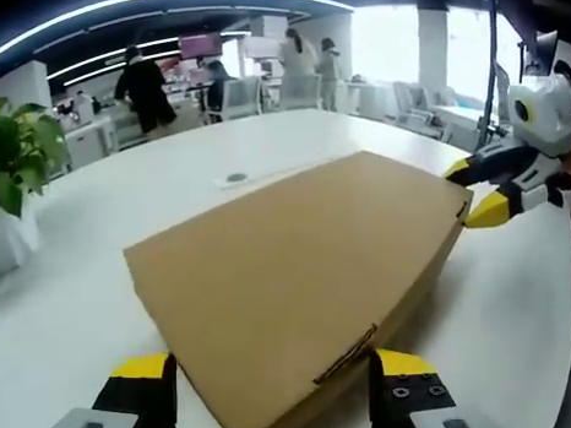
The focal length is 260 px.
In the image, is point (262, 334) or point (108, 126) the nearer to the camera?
point (262, 334)

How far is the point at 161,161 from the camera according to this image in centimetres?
62.8

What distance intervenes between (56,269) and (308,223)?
0.380m

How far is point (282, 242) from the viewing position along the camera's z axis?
0.506ft

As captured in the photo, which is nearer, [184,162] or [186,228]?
[186,228]

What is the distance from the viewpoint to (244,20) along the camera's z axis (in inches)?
198.88

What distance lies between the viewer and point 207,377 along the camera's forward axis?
0.083 metres

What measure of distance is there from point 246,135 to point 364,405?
75.9cm

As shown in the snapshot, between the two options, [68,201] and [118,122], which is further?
[118,122]

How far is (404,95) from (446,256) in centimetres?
327.5

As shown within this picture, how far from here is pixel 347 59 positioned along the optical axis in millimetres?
4781

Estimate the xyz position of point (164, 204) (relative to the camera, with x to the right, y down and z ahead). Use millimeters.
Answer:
(-208, -21, 414)

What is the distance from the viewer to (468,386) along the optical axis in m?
0.137

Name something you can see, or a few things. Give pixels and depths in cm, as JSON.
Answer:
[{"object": "closed shoe box", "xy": [302, 274], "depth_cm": 13.2}]

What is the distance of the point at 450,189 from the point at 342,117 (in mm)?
879

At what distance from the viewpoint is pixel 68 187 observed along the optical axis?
0.575m

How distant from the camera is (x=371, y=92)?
4240 mm

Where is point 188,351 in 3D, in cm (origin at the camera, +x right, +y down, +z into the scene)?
(-4.1, 5.7, 9.3)
